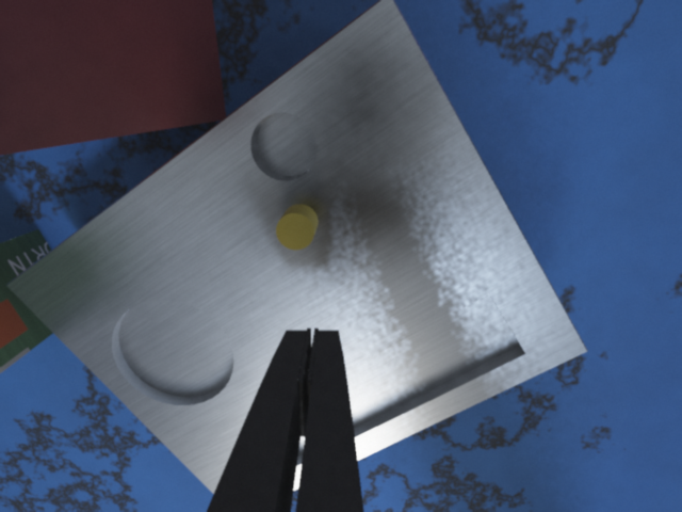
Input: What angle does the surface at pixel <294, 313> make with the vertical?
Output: Around 90 degrees
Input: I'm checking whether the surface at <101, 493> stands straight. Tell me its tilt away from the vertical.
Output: Around 90 degrees
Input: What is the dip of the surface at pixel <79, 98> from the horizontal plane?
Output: Around 90 degrees
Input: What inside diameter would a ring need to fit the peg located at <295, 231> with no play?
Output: Around 13 millimetres
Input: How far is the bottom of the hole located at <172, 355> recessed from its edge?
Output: Around 6 millimetres
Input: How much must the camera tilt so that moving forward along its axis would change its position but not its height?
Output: Around 69 degrees
